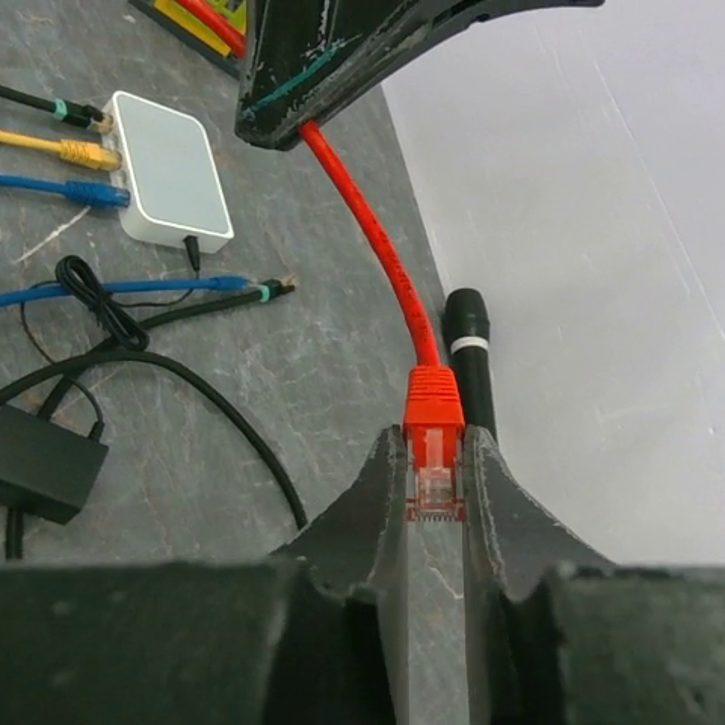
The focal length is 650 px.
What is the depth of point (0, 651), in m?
0.031
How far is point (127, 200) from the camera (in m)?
0.407
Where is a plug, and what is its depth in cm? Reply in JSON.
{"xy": [32, 468], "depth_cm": 28.3}
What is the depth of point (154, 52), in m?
0.509
